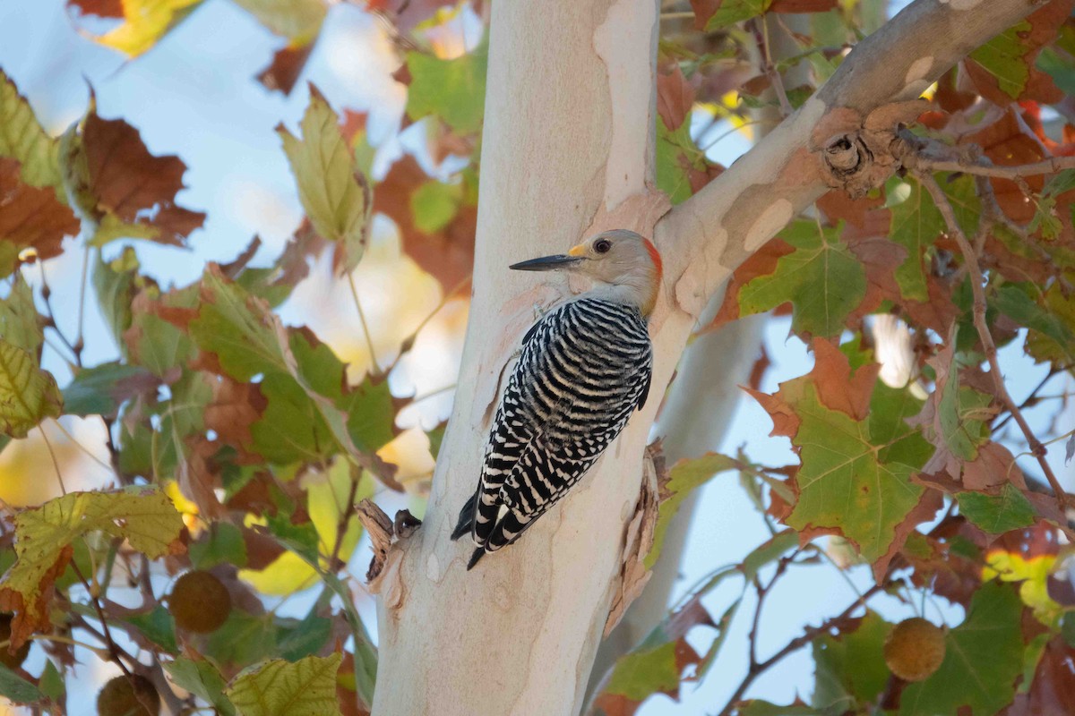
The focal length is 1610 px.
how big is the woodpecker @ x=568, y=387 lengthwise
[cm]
21.8 centimeters.
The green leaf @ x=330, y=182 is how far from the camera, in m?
1.059 meters.
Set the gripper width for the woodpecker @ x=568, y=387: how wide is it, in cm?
7.3 centimeters.
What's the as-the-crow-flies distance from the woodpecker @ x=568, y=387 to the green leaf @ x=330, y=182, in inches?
8.7 inches.
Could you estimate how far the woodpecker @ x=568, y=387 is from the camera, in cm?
97.3 centimeters.
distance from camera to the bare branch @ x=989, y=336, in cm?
88.8 centimeters.
